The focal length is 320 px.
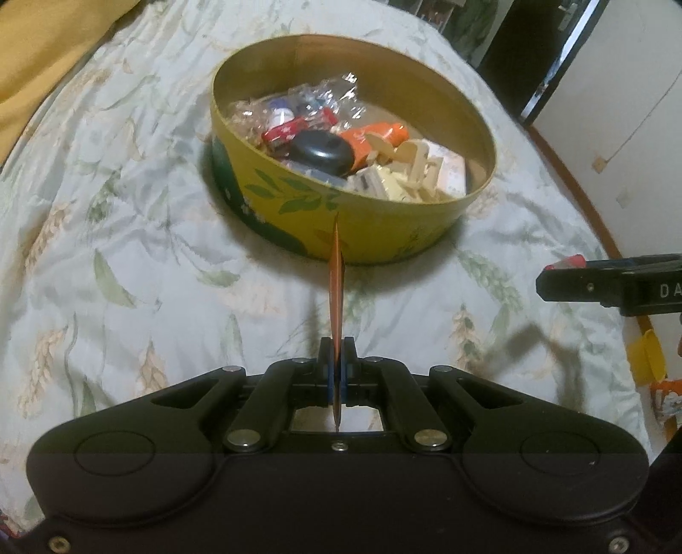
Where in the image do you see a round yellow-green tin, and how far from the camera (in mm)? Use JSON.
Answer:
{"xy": [298, 213], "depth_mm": 216}

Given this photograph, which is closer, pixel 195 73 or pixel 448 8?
pixel 195 73

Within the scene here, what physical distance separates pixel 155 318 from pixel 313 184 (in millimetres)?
137

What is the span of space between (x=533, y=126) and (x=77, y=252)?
8.835ft

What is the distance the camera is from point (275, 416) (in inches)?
2.68

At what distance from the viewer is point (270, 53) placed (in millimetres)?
294

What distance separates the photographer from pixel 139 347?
0.17 metres

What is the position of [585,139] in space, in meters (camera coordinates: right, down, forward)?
(1.649, -0.867, 1.523)

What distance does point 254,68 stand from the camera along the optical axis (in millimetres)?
294

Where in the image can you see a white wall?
(619,128)

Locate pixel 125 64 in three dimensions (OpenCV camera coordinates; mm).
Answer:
(-305, -293, 304)

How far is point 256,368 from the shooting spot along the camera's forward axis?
19.7cm

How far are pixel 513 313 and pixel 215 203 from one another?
0.924ft

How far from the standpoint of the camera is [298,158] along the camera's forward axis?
0.26 meters

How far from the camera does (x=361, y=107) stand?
0.37 meters

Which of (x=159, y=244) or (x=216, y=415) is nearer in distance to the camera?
(x=216, y=415)

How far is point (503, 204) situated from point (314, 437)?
0.35 metres

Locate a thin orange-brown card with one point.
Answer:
(337,277)

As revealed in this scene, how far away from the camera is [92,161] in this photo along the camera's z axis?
8.80 inches

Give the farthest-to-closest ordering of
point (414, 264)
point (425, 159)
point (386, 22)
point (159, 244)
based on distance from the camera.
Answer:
point (386, 22), point (414, 264), point (425, 159), point (159, 244)
